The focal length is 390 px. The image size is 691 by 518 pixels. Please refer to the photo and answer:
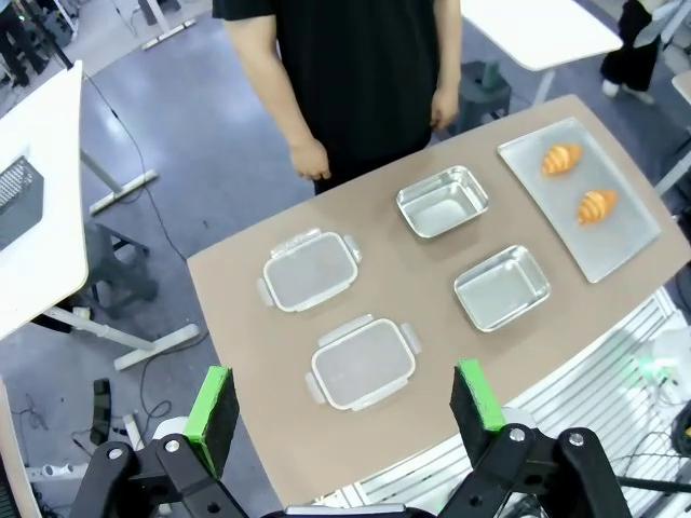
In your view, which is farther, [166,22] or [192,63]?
[166,22]

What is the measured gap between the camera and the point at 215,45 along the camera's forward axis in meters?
2.528

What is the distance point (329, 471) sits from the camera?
687 millimetres

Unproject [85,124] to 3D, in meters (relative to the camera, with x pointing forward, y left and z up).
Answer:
(2.351, 1.948, 1.052)

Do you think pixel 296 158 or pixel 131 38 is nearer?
pixel 296 158

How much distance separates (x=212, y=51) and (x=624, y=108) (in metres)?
2.991

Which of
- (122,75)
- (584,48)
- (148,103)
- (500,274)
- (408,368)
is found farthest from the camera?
(122,75)

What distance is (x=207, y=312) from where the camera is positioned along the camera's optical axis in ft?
2.698

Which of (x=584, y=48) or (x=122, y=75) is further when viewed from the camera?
(x=122, y=75)

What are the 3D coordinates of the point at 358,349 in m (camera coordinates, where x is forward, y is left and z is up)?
(0.770, -0.027, -0.169)

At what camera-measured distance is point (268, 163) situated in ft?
6.710

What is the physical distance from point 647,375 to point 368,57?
1040 mm

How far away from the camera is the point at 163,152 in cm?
214.8

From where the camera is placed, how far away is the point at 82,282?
0.889m

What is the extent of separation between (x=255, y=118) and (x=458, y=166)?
5.547 feet

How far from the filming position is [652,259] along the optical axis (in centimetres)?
77.6

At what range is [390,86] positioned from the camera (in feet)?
2.572

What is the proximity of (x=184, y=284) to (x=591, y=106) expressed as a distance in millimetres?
2668

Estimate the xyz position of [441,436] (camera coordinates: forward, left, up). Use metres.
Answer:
(0.694, -0.185, -0.333)

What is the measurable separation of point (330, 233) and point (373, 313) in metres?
0.200

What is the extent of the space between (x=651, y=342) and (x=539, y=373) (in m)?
0.446

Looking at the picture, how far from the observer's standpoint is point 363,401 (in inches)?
28.77

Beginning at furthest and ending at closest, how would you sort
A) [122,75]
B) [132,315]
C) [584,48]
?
1. [122,75]
2. [132,315]
3. [584,48]
